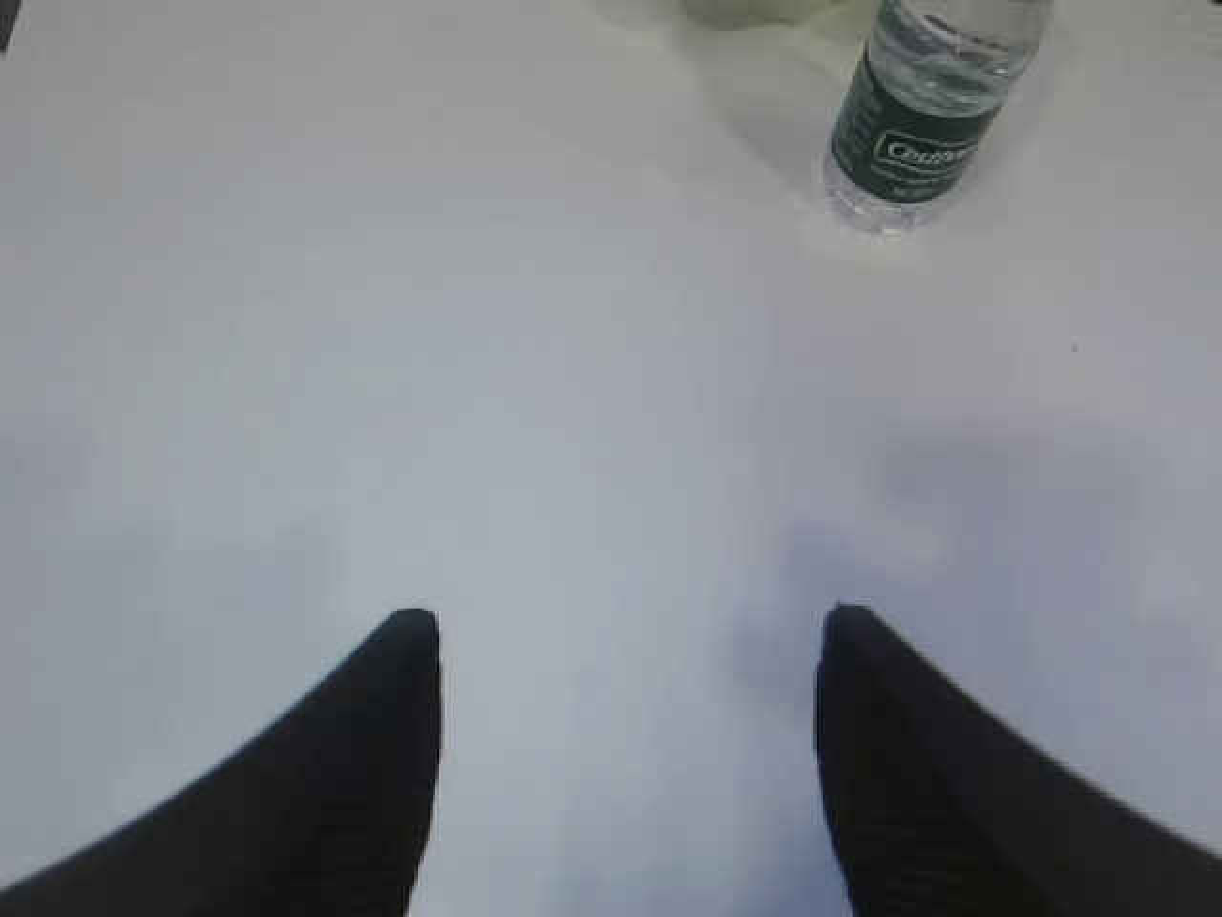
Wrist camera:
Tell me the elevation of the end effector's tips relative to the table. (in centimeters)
The fingertips are 24.2 centimetres off the table.

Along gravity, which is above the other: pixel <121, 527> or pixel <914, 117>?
The one that's higher is pixel <914, 117>.

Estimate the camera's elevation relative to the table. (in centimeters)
The camera is 36.6 centimetres above the table.

